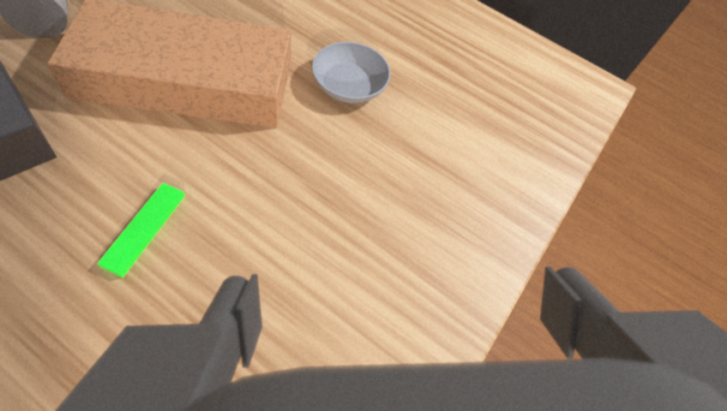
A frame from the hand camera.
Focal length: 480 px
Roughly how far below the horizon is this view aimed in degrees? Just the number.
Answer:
58
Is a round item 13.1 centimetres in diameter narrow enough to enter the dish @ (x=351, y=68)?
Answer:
no
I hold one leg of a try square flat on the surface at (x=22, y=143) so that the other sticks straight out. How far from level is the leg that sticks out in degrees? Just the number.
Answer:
0
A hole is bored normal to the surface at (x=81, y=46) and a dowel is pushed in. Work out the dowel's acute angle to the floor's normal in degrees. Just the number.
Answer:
0
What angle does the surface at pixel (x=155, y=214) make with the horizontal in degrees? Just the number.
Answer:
0
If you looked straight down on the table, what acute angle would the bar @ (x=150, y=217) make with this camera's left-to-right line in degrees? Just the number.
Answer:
67
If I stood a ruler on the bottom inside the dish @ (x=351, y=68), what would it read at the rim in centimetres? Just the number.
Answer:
1.4
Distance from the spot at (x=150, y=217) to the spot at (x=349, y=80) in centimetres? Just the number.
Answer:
18.9
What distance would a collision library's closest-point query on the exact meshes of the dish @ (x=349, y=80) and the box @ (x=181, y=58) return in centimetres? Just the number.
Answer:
1.9
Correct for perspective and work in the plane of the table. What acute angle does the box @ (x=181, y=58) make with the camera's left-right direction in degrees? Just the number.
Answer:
4
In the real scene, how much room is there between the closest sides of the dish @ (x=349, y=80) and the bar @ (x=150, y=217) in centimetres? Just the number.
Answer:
13.1
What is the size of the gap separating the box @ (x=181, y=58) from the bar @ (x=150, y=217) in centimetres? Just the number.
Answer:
6.4
